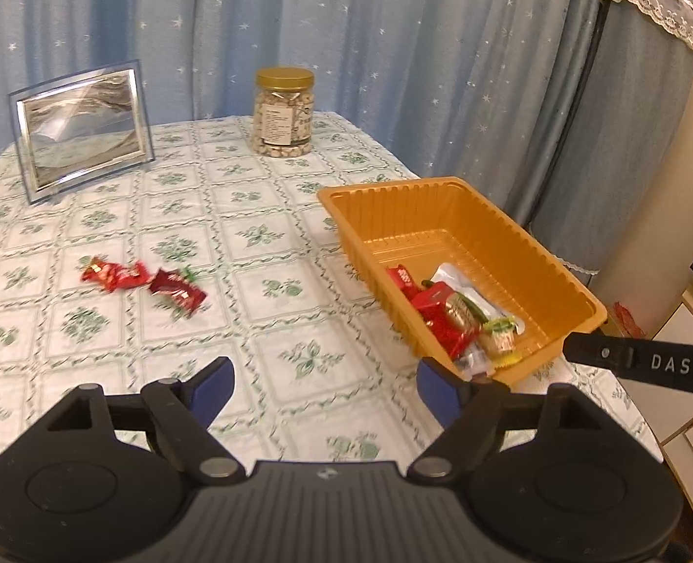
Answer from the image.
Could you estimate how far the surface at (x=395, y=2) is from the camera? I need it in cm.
72.5 cm
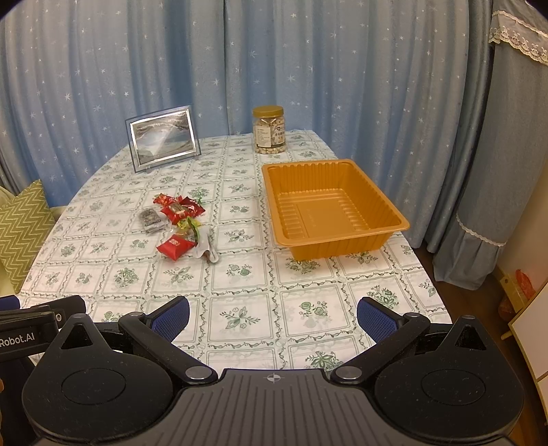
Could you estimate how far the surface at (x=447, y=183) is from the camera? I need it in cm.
117.8 cm
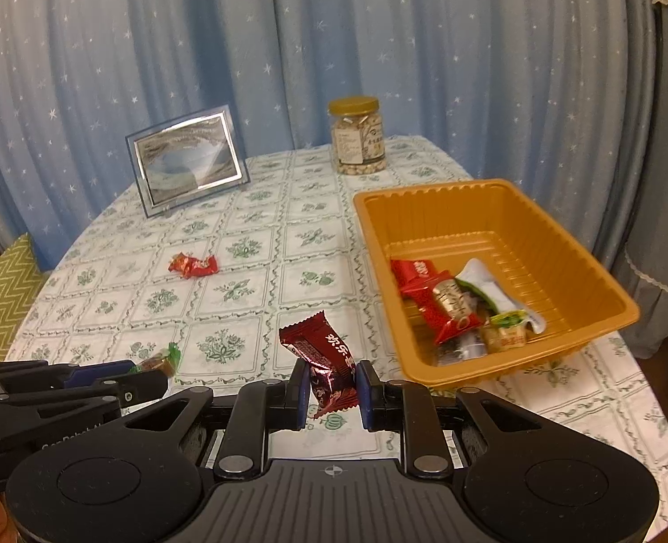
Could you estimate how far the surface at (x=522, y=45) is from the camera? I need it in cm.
62.2 cm
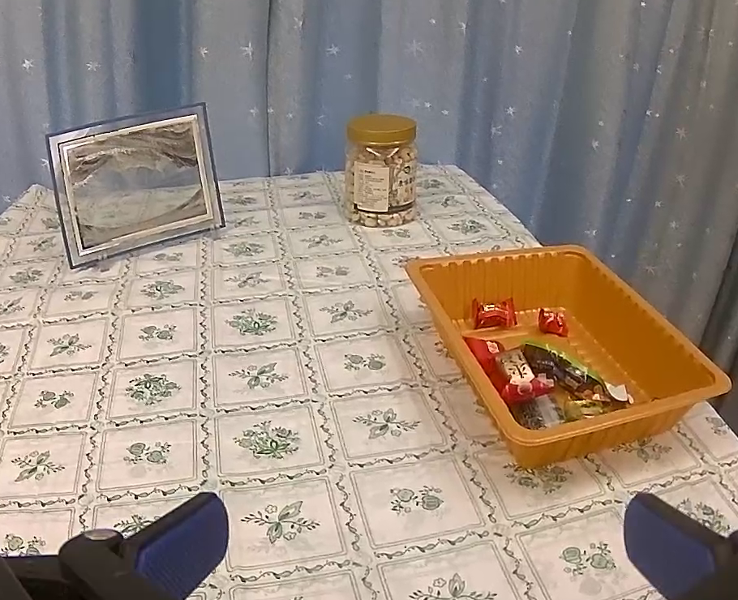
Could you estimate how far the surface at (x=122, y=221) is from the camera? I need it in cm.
73.3 cm
